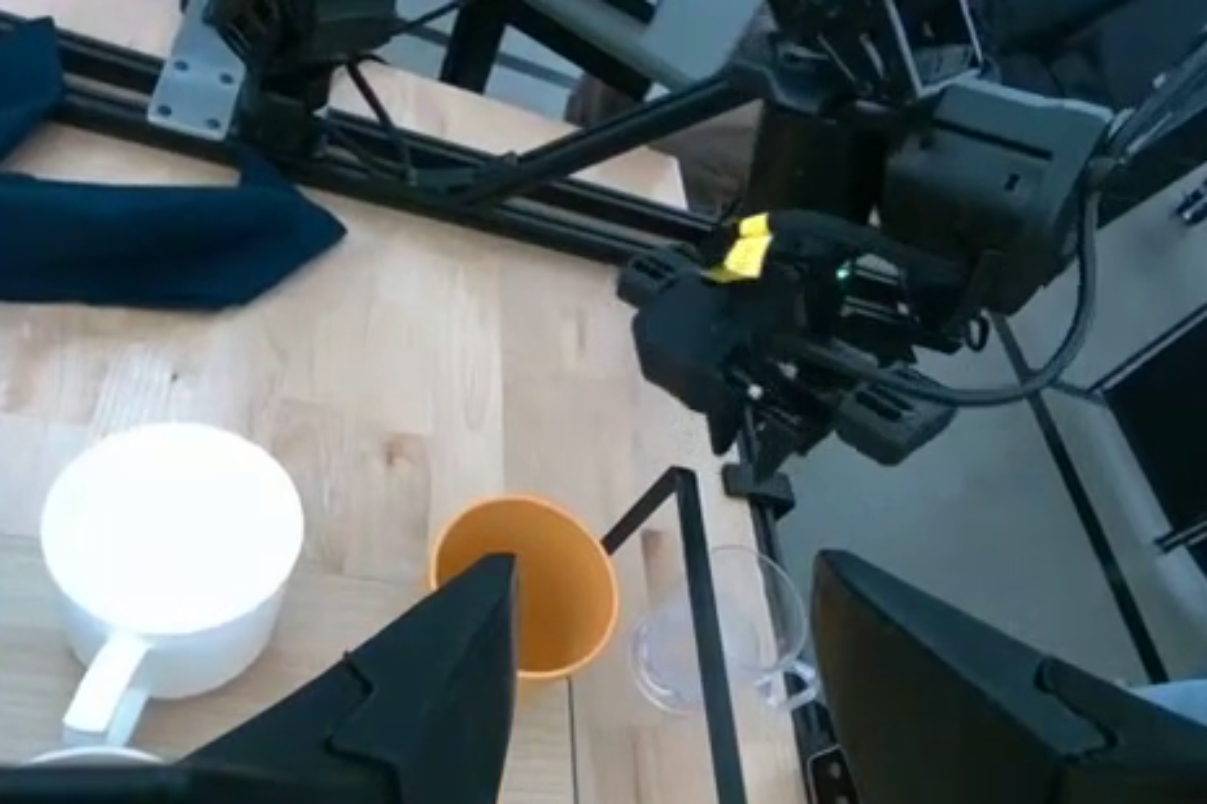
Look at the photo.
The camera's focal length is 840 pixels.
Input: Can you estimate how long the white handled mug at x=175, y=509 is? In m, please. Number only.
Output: 0.105
